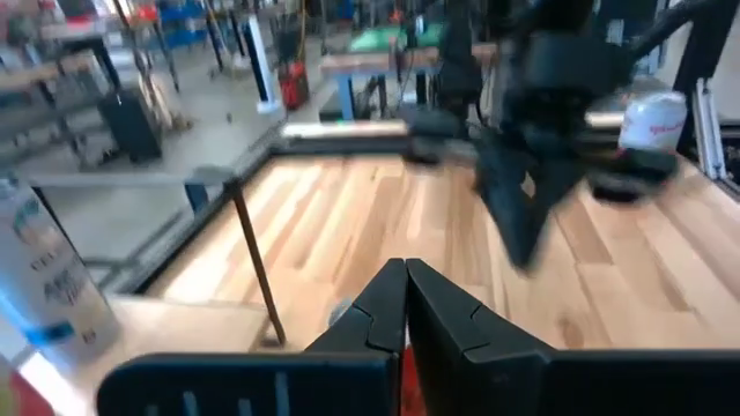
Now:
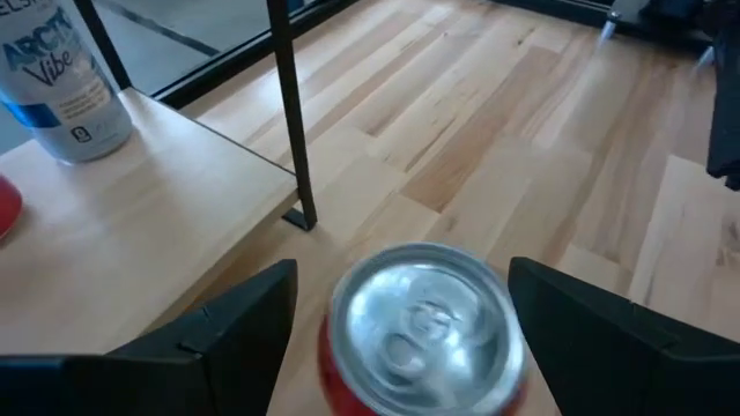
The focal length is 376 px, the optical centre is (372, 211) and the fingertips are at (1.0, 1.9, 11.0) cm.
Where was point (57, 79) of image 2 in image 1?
[76, 299]
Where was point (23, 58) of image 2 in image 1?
[55, 290]
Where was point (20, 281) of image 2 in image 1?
out of view
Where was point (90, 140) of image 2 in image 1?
[95, 339]
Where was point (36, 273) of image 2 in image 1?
out of view
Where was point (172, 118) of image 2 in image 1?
[147, 306]
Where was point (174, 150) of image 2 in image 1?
[159, 327]
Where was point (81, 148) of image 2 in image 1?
[86, 348]
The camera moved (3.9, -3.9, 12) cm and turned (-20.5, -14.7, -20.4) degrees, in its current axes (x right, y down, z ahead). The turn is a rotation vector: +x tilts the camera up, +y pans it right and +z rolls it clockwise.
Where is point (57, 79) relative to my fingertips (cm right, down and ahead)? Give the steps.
Match in image 1: (76, 299)
Lens distortion: small
Corrected for the turn = (76, 299) rotated by (20.5, 14.7, 20.4) degrees = (214, 82)
Disparity in x = 214 - 57 = 157 px
Pixels from centre = 214 - 372 = -158 px
Depth = (focal length * move right - pixels from centre * move ahead) / disparity = (376 * 3.9 - (-158) * 12) / 157 = (1466.4 - (-1896)) / 157 = 3362.4 / 157 = 21.4 cm
Right of the camera: about -18.2 cm
Down from the camera: about -7.7 cm
From the fingertips = (right, down, depth) - fingertips = (-18.2, -7.7, 21.4) - (1.0, 1.9, 11.0) = (-19.2, -9.6, 10.4) cm
Is that point where the fingertips would close? no
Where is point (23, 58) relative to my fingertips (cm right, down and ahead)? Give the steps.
Match in image 1: (55, 290)
Lens distortion: small
Corrected for the turn = (55, 290) rotated by (20.5, 14.7, 20.4) degrees = (200, 68)
Disparity in x = 200 - 23 = 177 px
Pixels from centre = 200 - 372 = -172 px
Depth = (focal length * move right - pixels from centre * move ahead) / disparity = (376 * 3.9 - (-172) * 12) / 177 = (1466.4 - (-2064)) / 177 = 3530.4 / 177 = 19.9 cm
Right of the camera: about -18.7 cm
Down from the camera: about -8.2 cm
From the fingertips = (right, down, depth) - fingertips = (-18.7, -8.2, 19.9) - (1.0, 1.9, 11.0) = (-19.7, -10.1, 8.9) cm
Is that point where the fingertips would close? no
